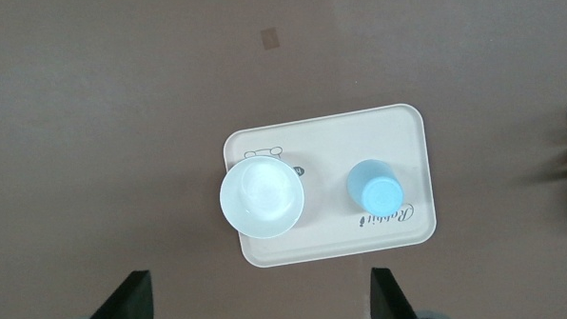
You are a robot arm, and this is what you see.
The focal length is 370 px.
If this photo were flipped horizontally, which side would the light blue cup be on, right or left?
left
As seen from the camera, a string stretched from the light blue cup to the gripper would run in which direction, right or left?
left
